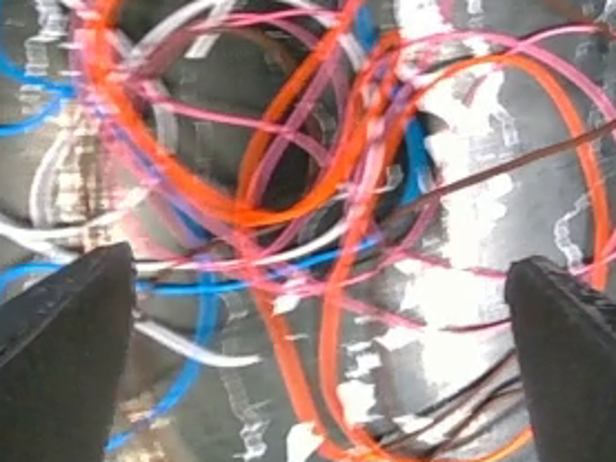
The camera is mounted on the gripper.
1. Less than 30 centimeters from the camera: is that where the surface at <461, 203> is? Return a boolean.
True
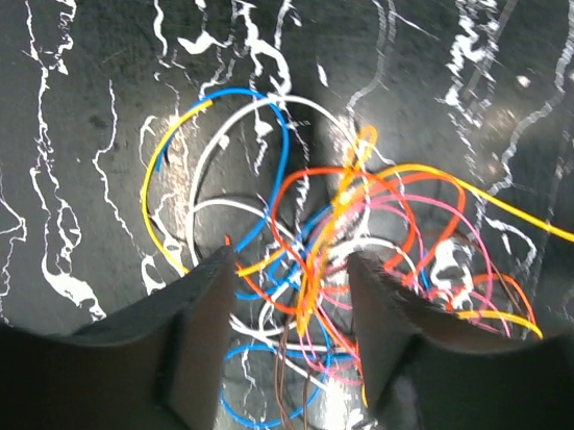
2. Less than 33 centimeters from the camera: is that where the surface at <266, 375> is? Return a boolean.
True
